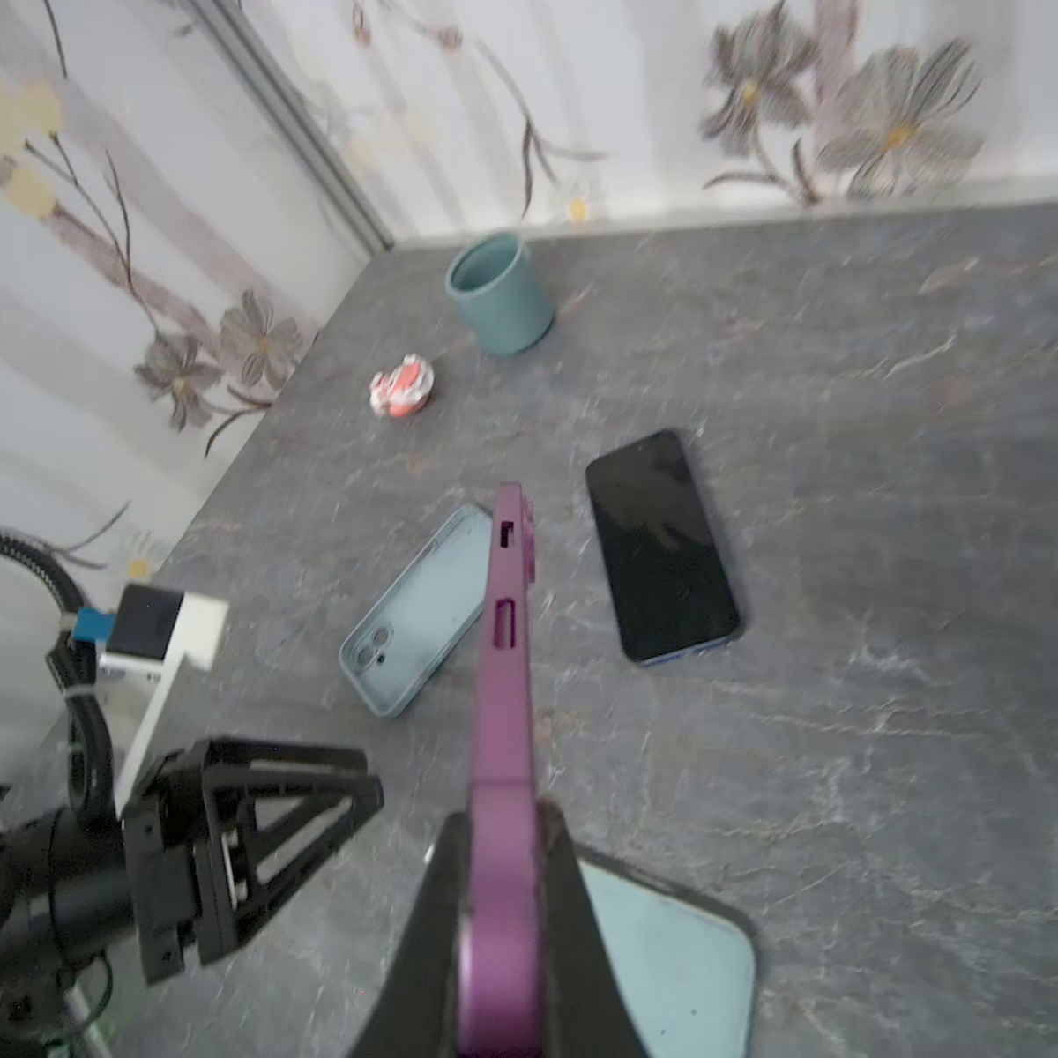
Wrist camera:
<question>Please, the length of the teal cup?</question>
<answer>10.0 cm.</answer>
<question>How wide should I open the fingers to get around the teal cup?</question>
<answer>6.9 cm.</answer>
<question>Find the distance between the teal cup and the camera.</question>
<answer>48.6 cm.</answer>
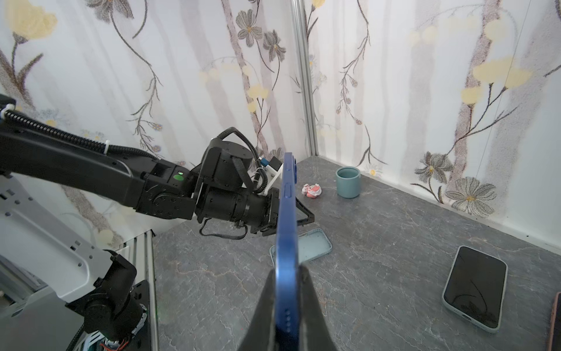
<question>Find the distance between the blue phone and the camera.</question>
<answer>6.8 cm.</answer>
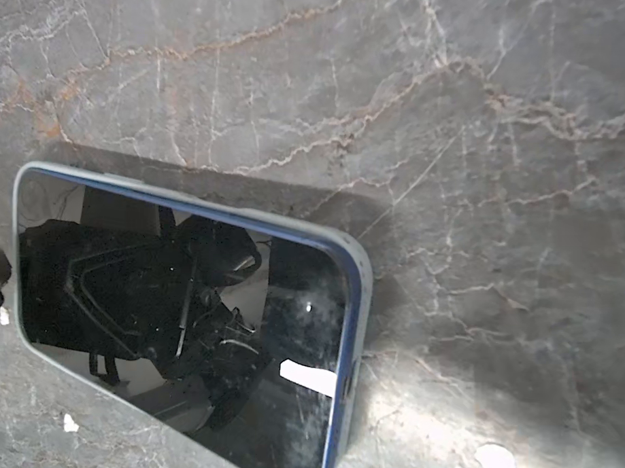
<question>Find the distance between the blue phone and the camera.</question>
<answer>14.4 cm.</answer>
